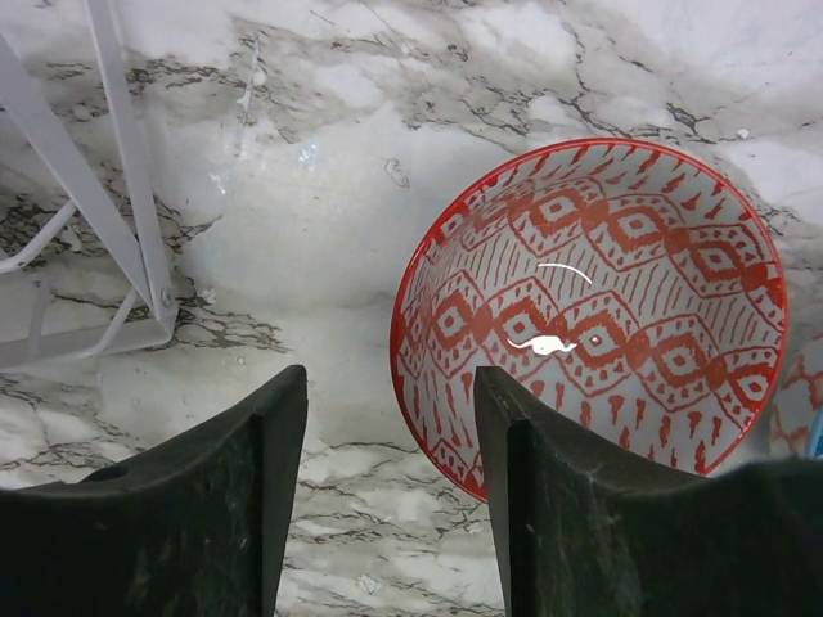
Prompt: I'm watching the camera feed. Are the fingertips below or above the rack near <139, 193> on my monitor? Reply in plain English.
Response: The fingertips appear below the rack near <139, 193> in the photo.

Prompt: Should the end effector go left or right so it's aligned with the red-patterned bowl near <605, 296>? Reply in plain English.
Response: In this image, the red-patterned bowl near <605, 296> sits on the gripper's right.

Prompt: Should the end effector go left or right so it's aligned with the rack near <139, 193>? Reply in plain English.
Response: In this image, the rack near <139, 193> sits on the gripper's left.

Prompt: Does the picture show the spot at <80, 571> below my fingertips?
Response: Yes.

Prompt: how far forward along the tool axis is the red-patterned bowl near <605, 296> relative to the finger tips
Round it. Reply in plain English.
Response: For the fingertips to be even with the red-patterned bowl near <605, 296>, the arm must advance 4 centimeters.

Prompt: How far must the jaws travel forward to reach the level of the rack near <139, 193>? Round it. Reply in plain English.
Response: The remaining forward travel before the fingers are even with the rack near <139, 193> is 7 centimeters.

